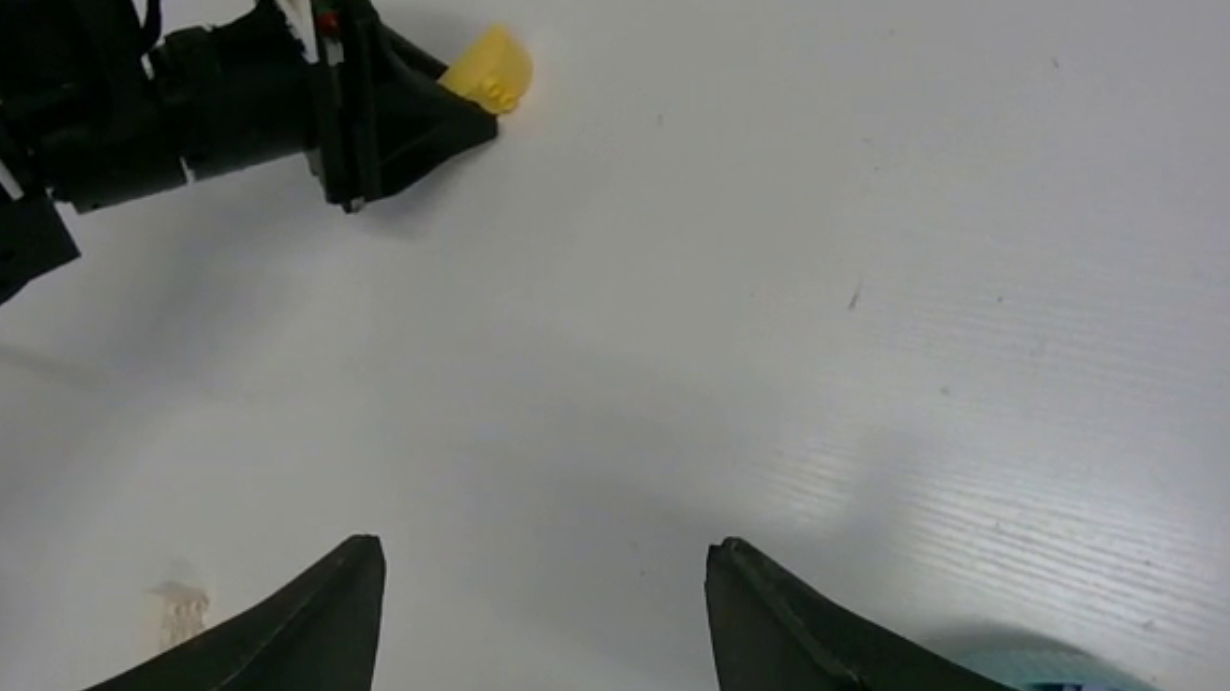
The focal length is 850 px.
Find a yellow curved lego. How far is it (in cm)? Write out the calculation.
Position in the image: (492, 74)
Edge pixels: (468, 51), (518, 102)
Span in the image = √((518 − 468)² + (102 − 51)²) = 71 px
True span ≈ 3.6 cm
Distance = focal length × true span ÷ span in the image = 850 × 3.6 ÷ 71 = 43.1 cm
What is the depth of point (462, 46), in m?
0.471
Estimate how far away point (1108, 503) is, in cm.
34.7
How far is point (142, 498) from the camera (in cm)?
52.3
